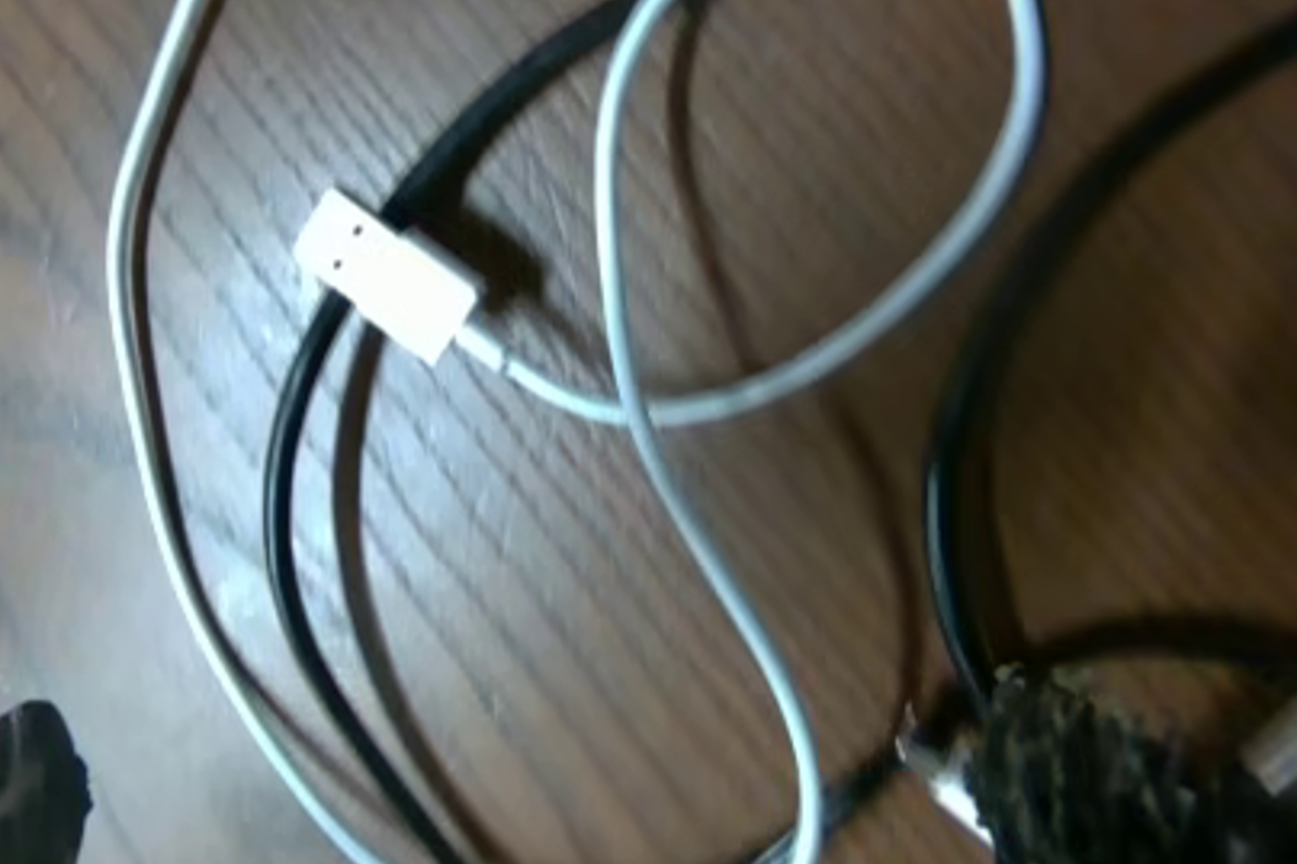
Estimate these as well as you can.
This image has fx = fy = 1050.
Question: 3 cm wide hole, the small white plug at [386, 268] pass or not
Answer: yes

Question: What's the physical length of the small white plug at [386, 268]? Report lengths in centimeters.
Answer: 2.7

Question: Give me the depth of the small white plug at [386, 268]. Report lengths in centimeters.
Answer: 14.8

